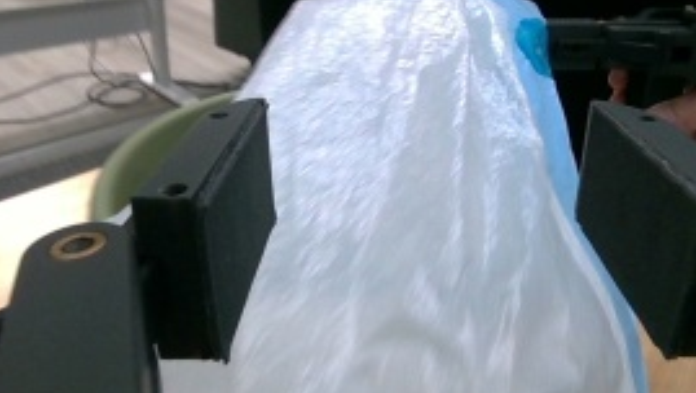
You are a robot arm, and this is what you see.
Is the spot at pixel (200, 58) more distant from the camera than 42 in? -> yep
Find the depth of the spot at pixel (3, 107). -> 2.043 m.
